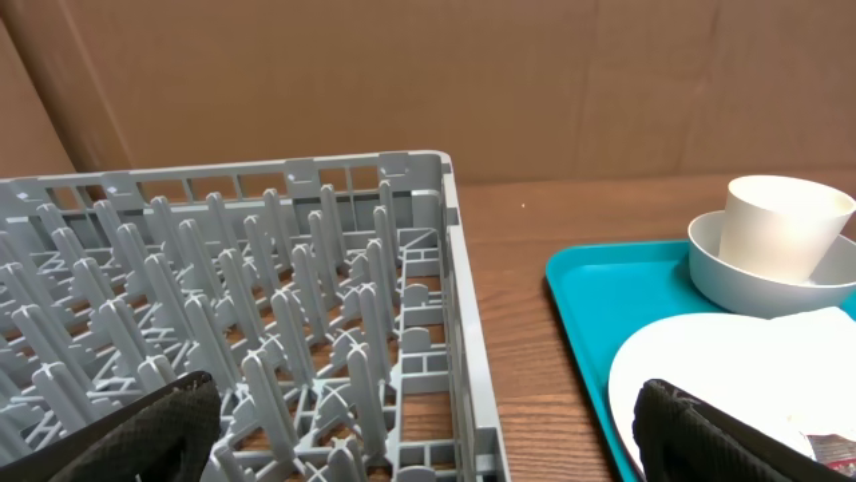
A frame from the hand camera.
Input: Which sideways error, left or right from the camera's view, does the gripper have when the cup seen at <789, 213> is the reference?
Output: left
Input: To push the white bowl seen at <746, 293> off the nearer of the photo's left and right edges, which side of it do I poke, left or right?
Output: left
